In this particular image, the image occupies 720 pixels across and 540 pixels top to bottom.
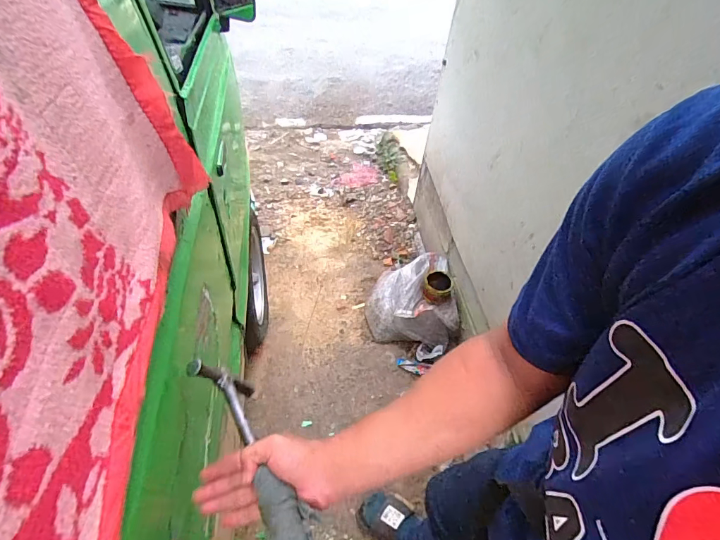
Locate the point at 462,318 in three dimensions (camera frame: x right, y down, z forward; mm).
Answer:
(360, 166, 1410)

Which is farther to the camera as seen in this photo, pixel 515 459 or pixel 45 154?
pixel 515 459

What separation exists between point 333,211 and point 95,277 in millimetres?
1838

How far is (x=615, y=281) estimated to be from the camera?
24.7 centimetres

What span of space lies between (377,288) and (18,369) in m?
1.479

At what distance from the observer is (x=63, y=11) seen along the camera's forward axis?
1.125 feet

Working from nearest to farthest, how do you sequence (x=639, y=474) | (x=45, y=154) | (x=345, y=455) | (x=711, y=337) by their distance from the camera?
1. (x=711, y=337)
2. (x=639, y=474)
3. (x=45, y=154)
4. (x=345, y=455)

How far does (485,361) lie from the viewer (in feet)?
1.362

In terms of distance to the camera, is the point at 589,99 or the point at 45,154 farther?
the point at 589,99

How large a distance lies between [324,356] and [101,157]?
122.3 centimetres

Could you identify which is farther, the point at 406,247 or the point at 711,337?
the point at 406,247

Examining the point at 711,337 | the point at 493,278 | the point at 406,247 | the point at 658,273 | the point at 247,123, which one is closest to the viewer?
the point at 711,337

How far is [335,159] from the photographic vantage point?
2.519 m

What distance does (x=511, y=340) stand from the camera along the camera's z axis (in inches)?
14.71

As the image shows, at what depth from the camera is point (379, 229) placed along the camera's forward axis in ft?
6.585

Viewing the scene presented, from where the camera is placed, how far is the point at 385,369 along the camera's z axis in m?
1.472

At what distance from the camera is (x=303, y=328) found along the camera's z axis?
158.3cm

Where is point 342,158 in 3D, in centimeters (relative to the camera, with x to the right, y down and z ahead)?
(-11.1, -70.9, 251.7)

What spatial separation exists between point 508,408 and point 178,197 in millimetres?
460

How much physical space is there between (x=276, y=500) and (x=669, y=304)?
376 mm

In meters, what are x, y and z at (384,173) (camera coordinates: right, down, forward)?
(0.147, -0.572, 2.342)

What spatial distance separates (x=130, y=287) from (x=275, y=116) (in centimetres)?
259.0

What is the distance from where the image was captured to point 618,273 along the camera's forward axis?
0.799ft
